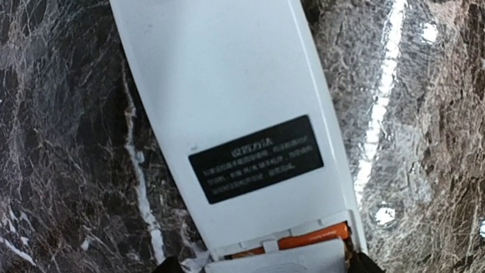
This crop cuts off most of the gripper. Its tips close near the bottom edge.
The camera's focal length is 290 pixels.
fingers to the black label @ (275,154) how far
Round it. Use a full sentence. The distance separating the black label @ (275,154) from the fingertips is 2 in.
